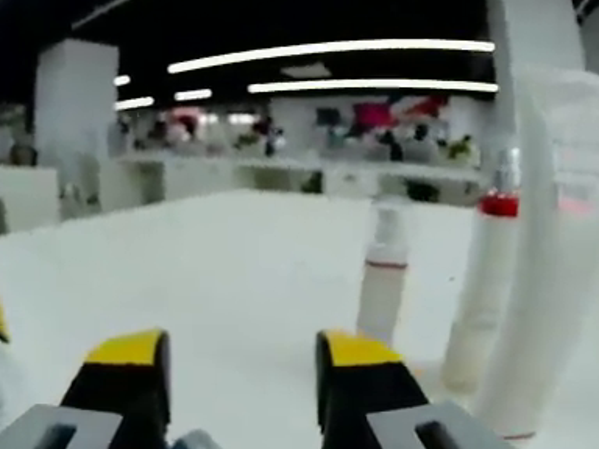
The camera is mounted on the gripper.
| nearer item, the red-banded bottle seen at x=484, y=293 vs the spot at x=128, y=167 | The red-banded bottle seen at x=484, y=293. |
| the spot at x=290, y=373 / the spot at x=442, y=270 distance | 11 inches. |
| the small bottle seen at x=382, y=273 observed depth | 8 inches. |
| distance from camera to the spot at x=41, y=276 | 12 inches. |
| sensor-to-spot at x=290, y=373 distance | 9 inches. |
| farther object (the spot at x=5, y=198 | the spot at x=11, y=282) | The spot at x=5, y=198. |
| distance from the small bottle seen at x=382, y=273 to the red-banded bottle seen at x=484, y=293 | 3 inches. |
